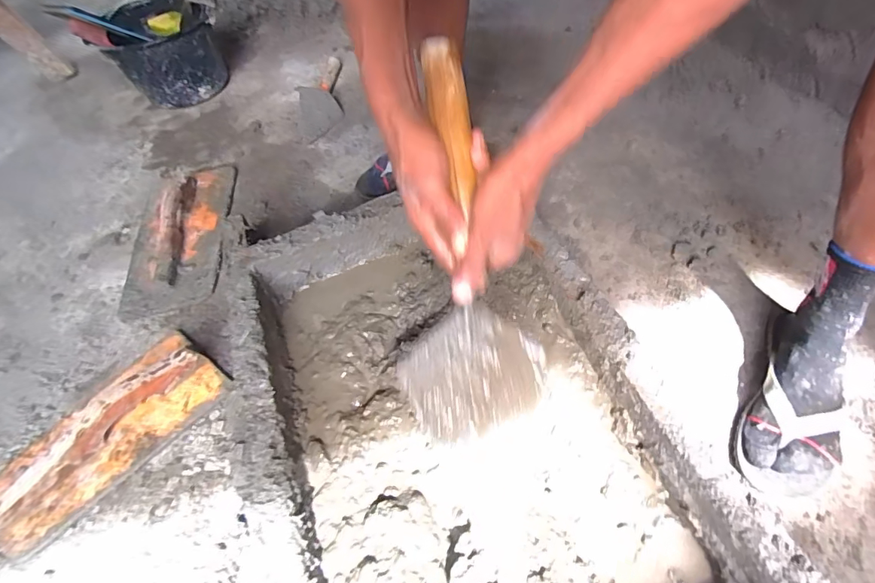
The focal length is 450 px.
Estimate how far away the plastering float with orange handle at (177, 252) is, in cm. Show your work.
Edges: (197, 169), (161, 317)
Real span ≈ 27.6 cm
Span in pixels = √((197 - 161)² + (317 - 169)²) = 152 px
Depth = focal length × real span / span in pixels = 450 × 27.6 / 152 = 81.7 cm
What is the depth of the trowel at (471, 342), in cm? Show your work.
Edges: (424, 42), (527, 412)
Real span ≈ 34.8 cm
Span in pixels = √((527 - 424)² + (412 - 42)²) = 384 px
Depth = focal length × real span / span in pixels = 450 × 34.8 / 384 = 40.8 cm
